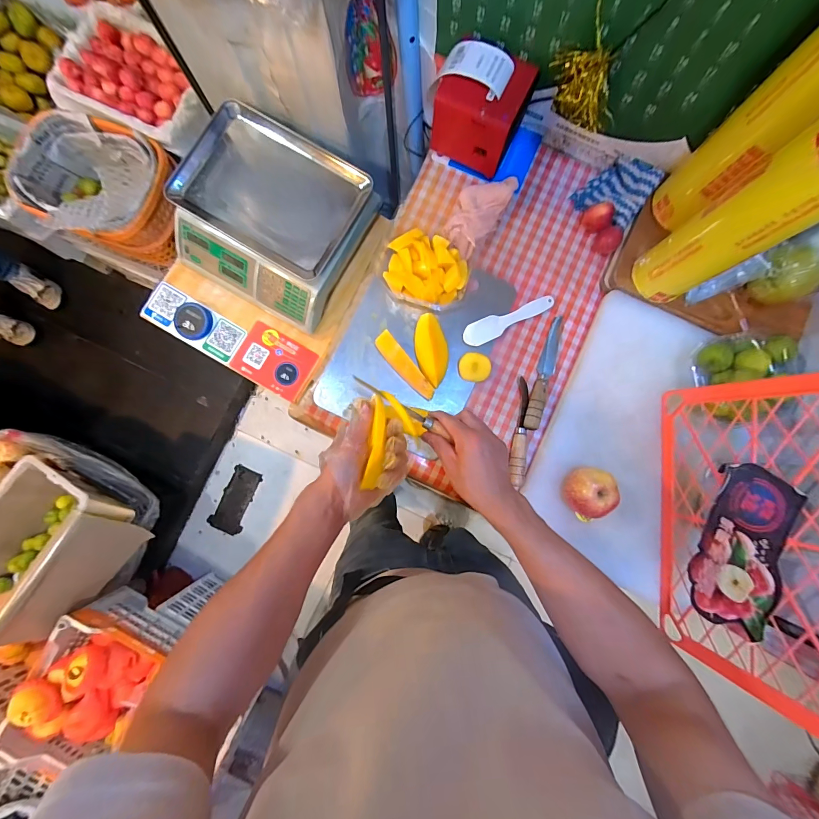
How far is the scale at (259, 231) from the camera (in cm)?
73.9
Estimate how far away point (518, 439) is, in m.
0.581
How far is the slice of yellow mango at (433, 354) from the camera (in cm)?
59.2
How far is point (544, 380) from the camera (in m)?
0.590
